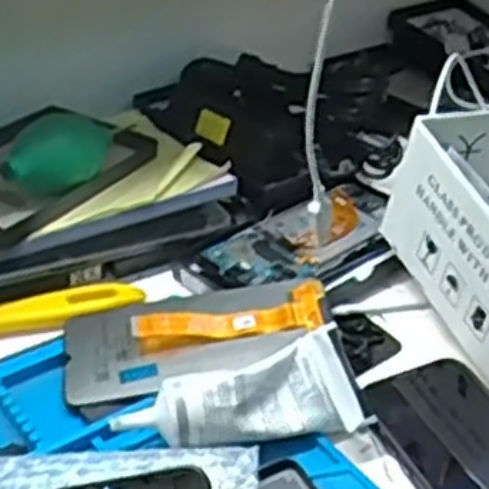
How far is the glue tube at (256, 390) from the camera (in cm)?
49.6
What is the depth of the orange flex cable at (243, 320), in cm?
55.5
